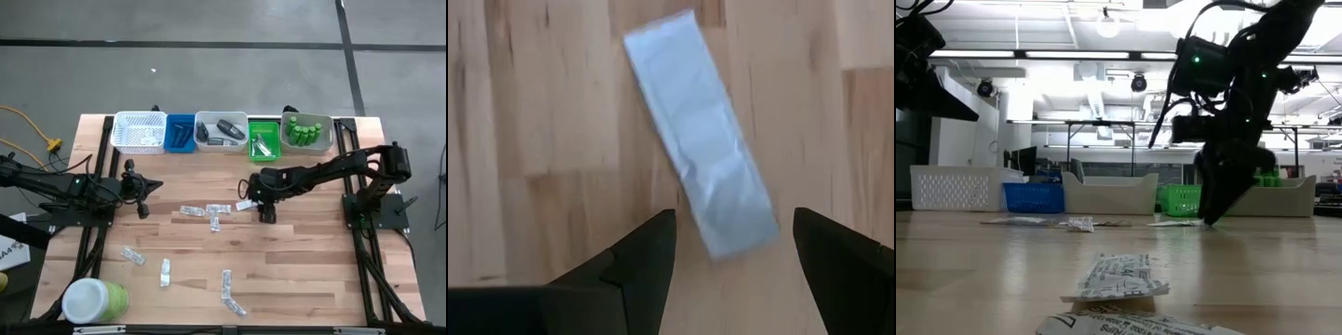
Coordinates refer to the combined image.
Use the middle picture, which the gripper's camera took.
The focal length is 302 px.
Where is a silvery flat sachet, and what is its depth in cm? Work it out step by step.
Pixel: (701, 182)
Opposite edges: (654, 21), (747, 248)
Size in the image = sqrt((747 - 654)^2 + (248 - 21)^2) = 245 px
Physical size ≈ 9.2 cm
Distance from the camera = focal length * physical size / size in the image = 302 * 9.2 / 245 = 11.3 cm
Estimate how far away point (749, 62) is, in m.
0.115
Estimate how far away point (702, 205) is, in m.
0.113
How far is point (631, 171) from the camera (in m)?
0.112
